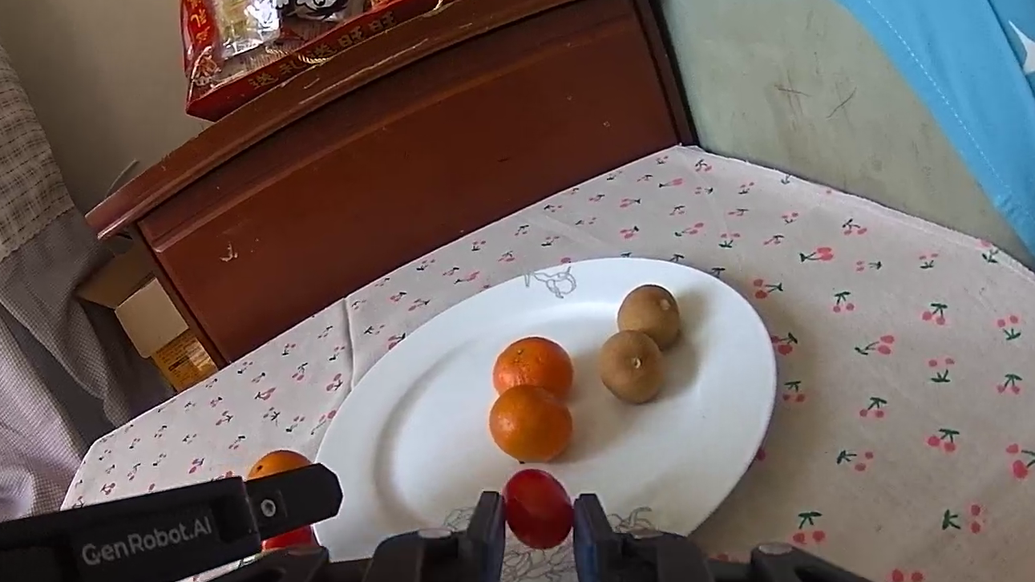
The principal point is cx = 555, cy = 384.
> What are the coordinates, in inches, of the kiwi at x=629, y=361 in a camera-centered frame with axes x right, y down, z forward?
[1.4, -0.1, 8.8]
